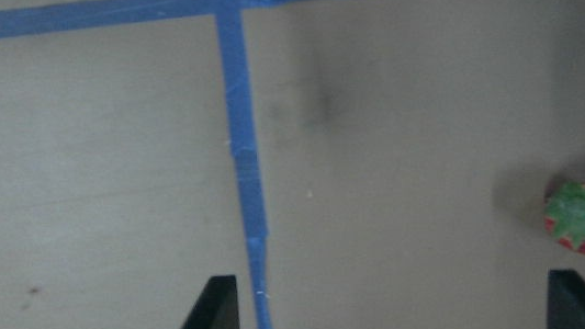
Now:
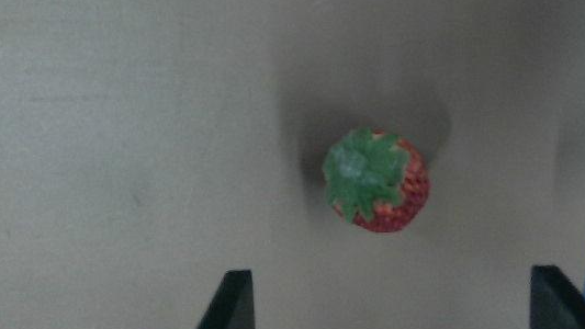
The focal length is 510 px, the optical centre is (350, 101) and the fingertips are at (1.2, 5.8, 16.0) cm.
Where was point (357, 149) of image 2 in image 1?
[578, 196]
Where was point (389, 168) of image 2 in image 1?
out of view
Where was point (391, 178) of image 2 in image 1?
out of view
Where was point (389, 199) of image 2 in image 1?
out of view
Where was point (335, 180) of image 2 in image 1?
[565, 220]
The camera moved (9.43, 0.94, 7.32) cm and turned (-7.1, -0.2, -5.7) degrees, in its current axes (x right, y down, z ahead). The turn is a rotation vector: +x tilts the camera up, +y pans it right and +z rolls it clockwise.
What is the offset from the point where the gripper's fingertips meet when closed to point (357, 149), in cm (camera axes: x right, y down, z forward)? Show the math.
In image 1: (578, 196)
Lens distortion: small
Corrected for the turn = (578, 196) rotated by (7.1, 0.2, 5.7) degrees = (569, 154)
Shift in x = 569 − 357 = 212 px
Pixels from centre = 569 − 350 = 219 px
Depth = (focal length × move right − pixels from centre × move ahead) / shift = (510 × 9.43 − 219 × 7.32) / 212 = (4809.3 − 1603.08) / 212 = 3206.22 / 212 = 15.1 cm
Right of the camera = (x − centre x) × depth / focal length = (357 − 350) × 15.1 / 510 = 0.2 cm
Down from the camera = (y − centre y) × depth / focal length = (149 − 101) × 15.1 / 510 = 1.4 cm
From the fingertips = (right, down, depth) − fingertips = (0.2, 1.4, 15.1) − (1.2, 5.8, 16.0) = (-1.0, -4.4, -0.9) cm
Between the fingers? no
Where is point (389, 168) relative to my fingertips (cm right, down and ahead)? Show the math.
In image 1: out of view, so can't triangulate
Depth by eye ≈ 14.8 cm
Right of the camera = (x − centre x) × depth / focal length = (389 − 350) × 14.8 / 510 = 1.1 cm
Down from the camera = (y − centre y) × depth / focal length = (168 − 101) × 14.8 / 510 = 1.9 cm
From the fingertips = (right, down, depth) − fingertips = (1.1, 1.9, 14.8) − (1.2, 5.8, 16.0) = (-0.1, -3.9, -1.2) cm
Between the fingers? no
